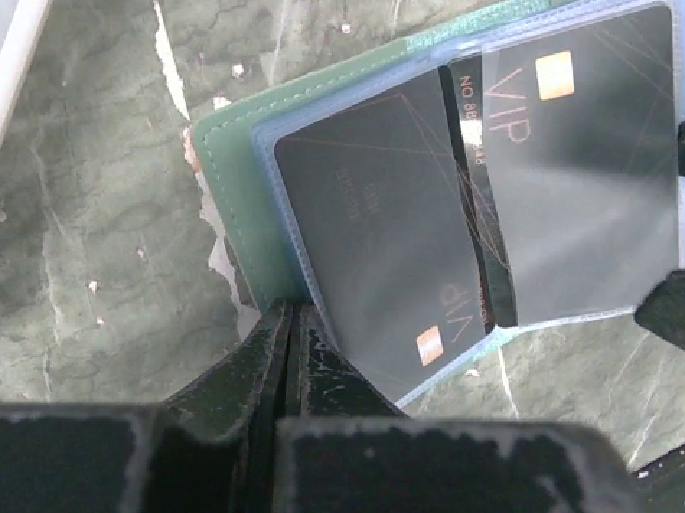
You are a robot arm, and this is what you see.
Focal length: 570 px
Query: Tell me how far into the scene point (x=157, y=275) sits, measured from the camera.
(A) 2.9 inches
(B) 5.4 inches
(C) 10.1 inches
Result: (B) 5.4 inches
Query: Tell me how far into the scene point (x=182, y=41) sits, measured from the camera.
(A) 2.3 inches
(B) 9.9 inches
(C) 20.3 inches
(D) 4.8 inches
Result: (D) 4.8 inches
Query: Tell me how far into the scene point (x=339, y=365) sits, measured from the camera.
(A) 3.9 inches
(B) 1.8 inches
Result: (A) 3.9 inches
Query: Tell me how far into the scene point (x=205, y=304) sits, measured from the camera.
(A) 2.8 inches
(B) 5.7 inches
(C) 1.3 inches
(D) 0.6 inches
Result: (B) 5.7 inches
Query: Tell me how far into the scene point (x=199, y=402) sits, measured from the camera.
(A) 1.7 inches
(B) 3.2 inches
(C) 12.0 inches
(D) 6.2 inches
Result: (B) 3.2 inches
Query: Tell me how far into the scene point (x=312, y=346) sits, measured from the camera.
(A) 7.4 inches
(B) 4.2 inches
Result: (B) 4.2 inches
